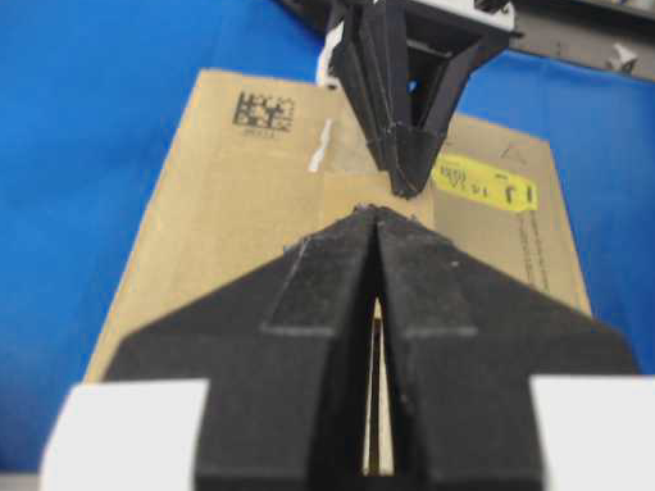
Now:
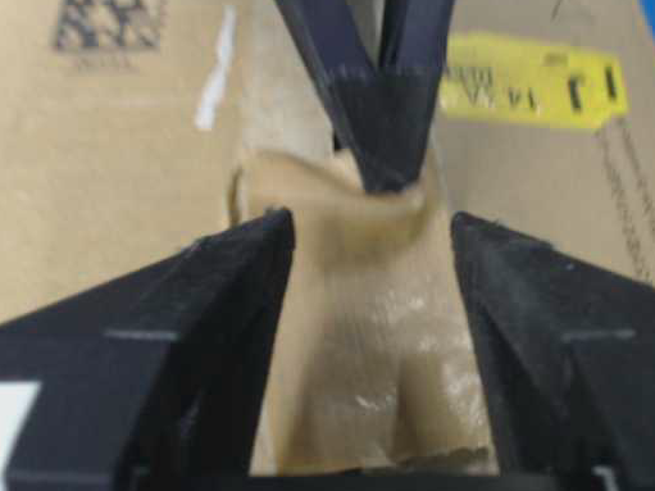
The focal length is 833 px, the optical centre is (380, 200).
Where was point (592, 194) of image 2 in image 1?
[511, 241]
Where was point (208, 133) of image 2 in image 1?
[314, 174]
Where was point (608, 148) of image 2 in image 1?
[522, 222]
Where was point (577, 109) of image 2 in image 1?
[509, 201]
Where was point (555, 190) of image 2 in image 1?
[491, 235]
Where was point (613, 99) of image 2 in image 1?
[529, 201]
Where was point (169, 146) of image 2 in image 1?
[293, 177]
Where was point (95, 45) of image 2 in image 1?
[255, 124]
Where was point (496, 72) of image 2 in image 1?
[468, 175]
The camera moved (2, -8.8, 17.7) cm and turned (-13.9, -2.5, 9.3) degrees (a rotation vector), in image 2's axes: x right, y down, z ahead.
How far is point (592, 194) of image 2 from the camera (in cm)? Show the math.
Same point in image 1: (511, 241)
Lens distortion: small
Without the rotation = (511, 241) rotated by (13.9, 2.5, -9.3) degrees = (540, 12)
Shift in y = 12 - 194 = -182 px
Pixels from centre = 12 - 200 = -188 px
Depth = (focal length × move down - pixels from centre × move ahead) / shift = (833 × (-8.8) - (-188) × 17.7) / (-182) = (-7330.4 - (-3327.6)) / (-182) = -4002.8 / (-182) = 22.0 cm
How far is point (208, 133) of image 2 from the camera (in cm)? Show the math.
Same point in image 1: (314, 174)
Lens distortion: small
Without the rotation = (314, 174) rotated by (13.9, 2.5, -9.3) degrees = (328, -24)
Shift in y = -24 - 133 = -157 px
Pixels from centre = -24 - 200 = -224 px
Depth = (focal length × move down - pixels from centre × move ahead) / shift = (833 × (-8.8) - (-224) × 17.7) / (-157) = (-7330.4 - (-3964.8)) / (-157) = -3365.6 / (-157) = 21.4 cm
